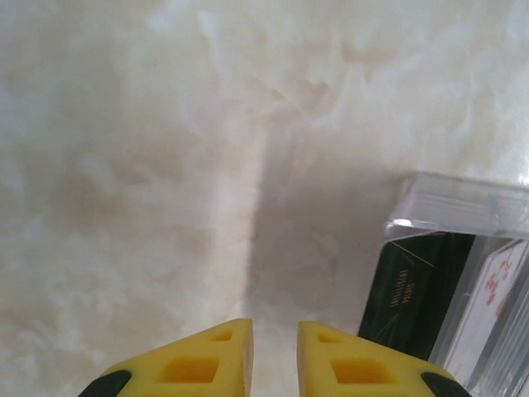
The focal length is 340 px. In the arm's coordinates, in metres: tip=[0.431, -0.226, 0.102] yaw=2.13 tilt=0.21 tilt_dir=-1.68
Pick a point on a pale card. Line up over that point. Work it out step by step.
Pale card: at (497, 296)
Going straight down, the gripper lands at: (303, 225)
Error right in the picture ~ 0.076 m
Error up in the picture ~ -0.007 m
Picture right, in the arm's axes = (cos(yaw), sin(yaw)) = (cos(2.13), sin(2.13)) = (-0.531, 0.848)
Picture up, in the arm's axes = (-sin(yaw), cos(yaw)) = (-0.848, -0.531)
Move = error right * picture right + error up * picture up = 0.076 * (-0.531, 0.848) + (-0.007) * (-0.848, -0.531) = (-0.034, 0.068) m
Goal = tip + move = (0.431, -0.226) + (-0.034, 0.068) = (0.397, -0.158) m
Distance to move = sqrt((-0.034)**2 + 0.068**2) = 0.076 m
Lined up already (within 0.02 m)? 0.076 >= 0.02, so no
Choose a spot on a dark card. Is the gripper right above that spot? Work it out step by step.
Dark card: at (409, 288)
Going straight down, the gripper lands at: (303, 225)
Error right in the picture ~ 0.041 m
Error up in the picture ~ 0.000 m
Picture right, in the arm's axes = (cos(yaw), sin(yaw)) = (cos(2.13), sin(2.13)) = (-0.531, 0.848)
Picture up, in the arm's axes = (-sin(yaw), cos(yaw)) = (-0.848, -0.531)
Move = error right * picture right + error up * picture up = 0.041 * (-0.531, 0.848) + 0.000 * (-0.848, -0.531) = (-0.022, 0.035) m
Goal = tip + move = (0.431, -0.226) + (-0.022, 0.035) = (0.409, -0.191) m
Distance to move = sqrt((-0.022)**2 + 0.035**2) = 0.041 m
Lined up (within 0.02 m)? 0.041 >= 0.02, so no
